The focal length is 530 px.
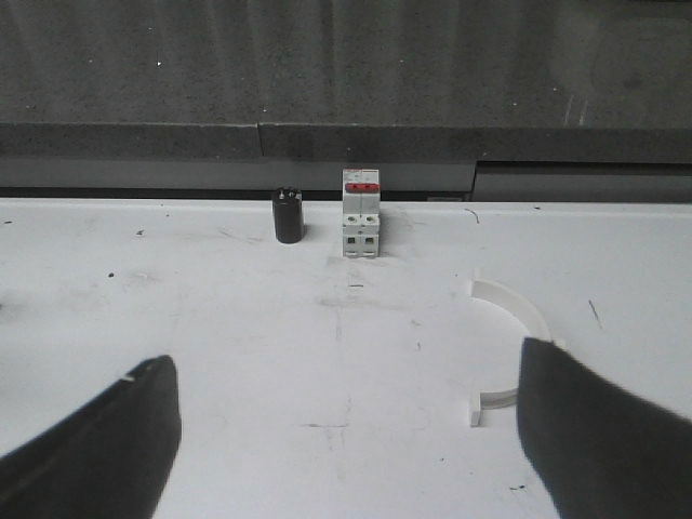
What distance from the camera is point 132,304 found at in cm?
48.1

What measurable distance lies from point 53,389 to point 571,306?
433 mm

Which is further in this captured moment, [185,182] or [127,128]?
[185,182]

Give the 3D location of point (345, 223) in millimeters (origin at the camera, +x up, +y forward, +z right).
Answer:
(22, 498, 3)

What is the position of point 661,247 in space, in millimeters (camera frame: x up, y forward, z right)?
(0, 532, 316)

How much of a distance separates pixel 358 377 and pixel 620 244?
1.009 ft

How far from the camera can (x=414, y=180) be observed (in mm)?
590

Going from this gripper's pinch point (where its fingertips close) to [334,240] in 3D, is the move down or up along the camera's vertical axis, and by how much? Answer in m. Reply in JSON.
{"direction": "up", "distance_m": 0.039}

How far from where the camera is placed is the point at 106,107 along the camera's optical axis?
0.561 metres

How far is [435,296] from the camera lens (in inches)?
19.09

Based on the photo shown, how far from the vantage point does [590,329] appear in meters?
0.454

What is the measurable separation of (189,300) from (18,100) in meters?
0.307

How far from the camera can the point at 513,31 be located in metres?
0.725

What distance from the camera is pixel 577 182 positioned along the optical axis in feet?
1.911

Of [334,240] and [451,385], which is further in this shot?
[334,240]

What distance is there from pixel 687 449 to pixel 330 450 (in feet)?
1.068

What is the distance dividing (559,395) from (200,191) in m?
0.554

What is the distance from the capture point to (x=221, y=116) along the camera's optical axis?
546mm

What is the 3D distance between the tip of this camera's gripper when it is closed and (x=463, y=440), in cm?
29.4

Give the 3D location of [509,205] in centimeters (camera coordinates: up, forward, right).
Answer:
(4.5, 58.7, 18.4)

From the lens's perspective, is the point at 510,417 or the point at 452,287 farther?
the point at 452,287

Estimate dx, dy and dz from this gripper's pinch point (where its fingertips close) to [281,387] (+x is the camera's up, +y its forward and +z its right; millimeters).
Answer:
(-77, 296, -50)

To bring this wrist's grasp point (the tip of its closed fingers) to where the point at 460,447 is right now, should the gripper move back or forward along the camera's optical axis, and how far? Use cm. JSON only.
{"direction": "forward", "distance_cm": 25.9}

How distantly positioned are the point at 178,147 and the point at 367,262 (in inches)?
8.95

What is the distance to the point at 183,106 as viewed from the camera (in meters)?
0.564

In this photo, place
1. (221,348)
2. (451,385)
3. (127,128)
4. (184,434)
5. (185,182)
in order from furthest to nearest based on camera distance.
(185,182) > (127,128) > (221,348) > (451,385) > (184,434)

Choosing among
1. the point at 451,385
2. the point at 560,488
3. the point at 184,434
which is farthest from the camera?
the point at 451,385
